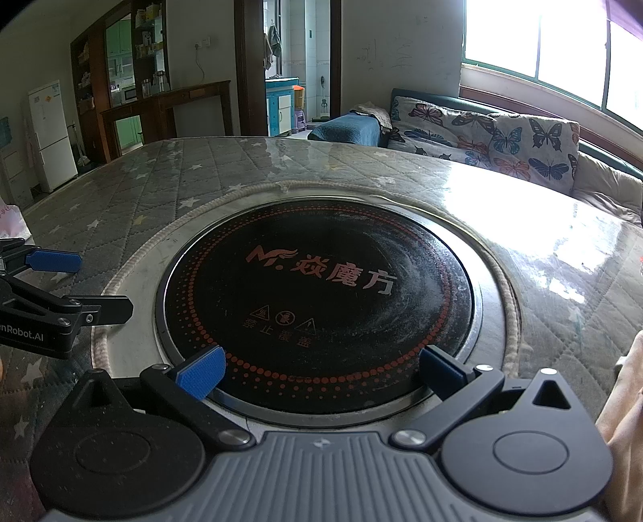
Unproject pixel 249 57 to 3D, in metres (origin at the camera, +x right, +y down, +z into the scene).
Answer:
(-0.573, -1.756, 1.845)

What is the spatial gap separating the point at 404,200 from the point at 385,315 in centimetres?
17.0

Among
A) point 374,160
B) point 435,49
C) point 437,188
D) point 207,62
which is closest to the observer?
point 437,188

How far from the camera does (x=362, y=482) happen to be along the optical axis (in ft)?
0.139

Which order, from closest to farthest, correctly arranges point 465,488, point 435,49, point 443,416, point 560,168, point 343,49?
point 465,488 < point 443,416 < point 560,168 < point 435,49 < point 343,49

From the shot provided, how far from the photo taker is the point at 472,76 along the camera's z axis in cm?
170.8

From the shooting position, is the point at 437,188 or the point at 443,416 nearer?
the point at 443,416

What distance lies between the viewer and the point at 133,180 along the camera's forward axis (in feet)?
1.287

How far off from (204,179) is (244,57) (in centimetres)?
220.8

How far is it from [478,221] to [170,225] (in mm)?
315

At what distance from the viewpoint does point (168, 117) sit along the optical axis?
7.206 ft

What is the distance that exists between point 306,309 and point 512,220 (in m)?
0.260

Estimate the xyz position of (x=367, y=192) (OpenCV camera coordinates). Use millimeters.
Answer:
(51, -97, 323)

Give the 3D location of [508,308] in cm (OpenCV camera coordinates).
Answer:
(13.2, 2.1, 18.1)

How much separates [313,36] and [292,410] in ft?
15.676

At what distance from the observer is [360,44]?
4.906ft

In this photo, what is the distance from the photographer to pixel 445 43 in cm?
129.9

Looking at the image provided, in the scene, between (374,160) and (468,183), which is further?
(374,160)

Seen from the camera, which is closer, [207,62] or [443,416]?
[443,416]

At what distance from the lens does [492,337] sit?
0.165m

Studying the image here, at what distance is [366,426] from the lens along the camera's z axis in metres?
0.126

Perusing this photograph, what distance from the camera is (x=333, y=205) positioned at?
297mm

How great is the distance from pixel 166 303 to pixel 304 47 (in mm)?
4489
